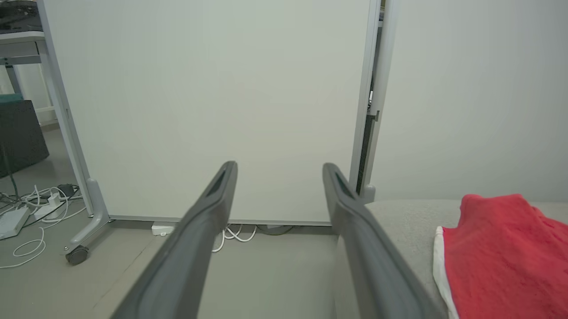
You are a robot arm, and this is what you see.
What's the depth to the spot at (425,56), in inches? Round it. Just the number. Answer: 24
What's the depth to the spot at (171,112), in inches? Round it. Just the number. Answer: 28
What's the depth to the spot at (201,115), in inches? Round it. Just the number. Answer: 28
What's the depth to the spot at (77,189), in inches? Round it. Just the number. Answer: 46
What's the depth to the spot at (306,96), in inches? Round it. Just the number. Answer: 26
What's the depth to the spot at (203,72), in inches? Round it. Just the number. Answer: 26
